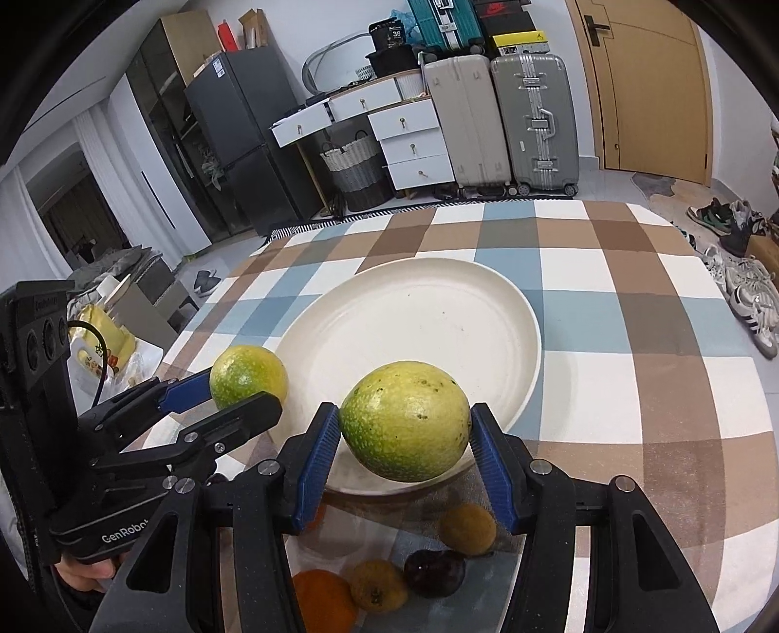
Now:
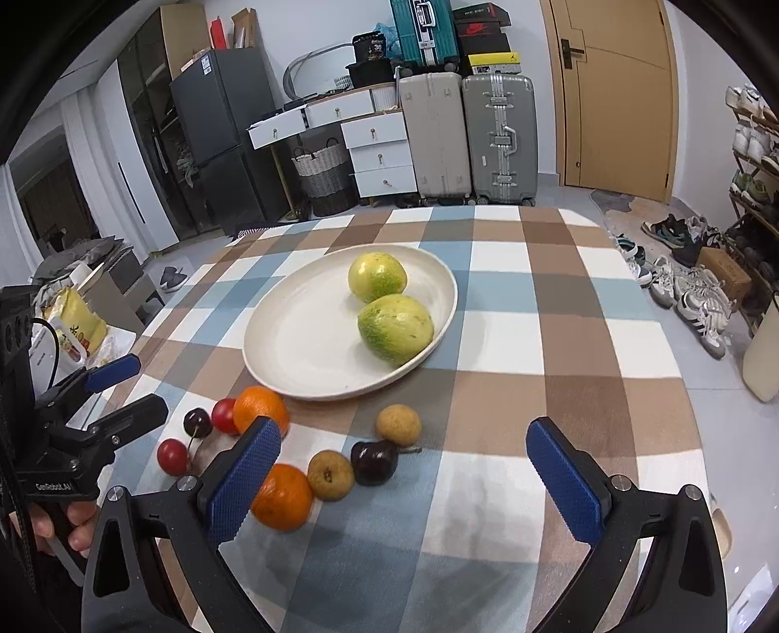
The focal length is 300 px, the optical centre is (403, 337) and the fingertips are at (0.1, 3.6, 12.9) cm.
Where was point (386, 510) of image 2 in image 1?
[447, 621]
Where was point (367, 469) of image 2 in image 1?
[425, 586]
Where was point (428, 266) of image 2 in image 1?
[492, 287]
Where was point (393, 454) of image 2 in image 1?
[460, 566]
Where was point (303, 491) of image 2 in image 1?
[344, 607]
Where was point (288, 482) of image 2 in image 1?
[326, 597]
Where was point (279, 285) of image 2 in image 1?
[308, 311]
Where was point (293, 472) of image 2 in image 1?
[332, 582]
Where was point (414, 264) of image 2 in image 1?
[474, 285]
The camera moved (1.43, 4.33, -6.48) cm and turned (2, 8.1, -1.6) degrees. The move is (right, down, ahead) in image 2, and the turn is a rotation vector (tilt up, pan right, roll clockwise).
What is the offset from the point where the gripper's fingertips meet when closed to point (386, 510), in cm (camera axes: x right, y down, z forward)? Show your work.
Match in image 1: (447, 621)
Lens distortion: too large to triangulate
Estimated depth ≈ 16.0 cm
Right of the camera ≈ -1.1 cm
Down from the camera ≈ 10.5 cm
From the fingertips = (right, down, depth) - fingertips = (-1.1, 10.5, 16.0) - (0.1, 3.6, 12.9) = (-1.2, 6.9, 3.1) cm
Between the fingers? no
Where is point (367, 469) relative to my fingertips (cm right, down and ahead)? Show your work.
Match in image 1: (425, 586)
Lens distortion: too large to triangulate
Estimated depth ≈ 16.3 cm
Right of the camera ≈ -2.2 cm
Down from the camera ≈ 7.8 cm
From the fingertips = (right, down, depth) - fingertips = (-2.2, 7.8, 16.3) - (0.1, 3.6, 12.9) = (-2.3, 4.2, 3.4) cm
Between the fingers? no
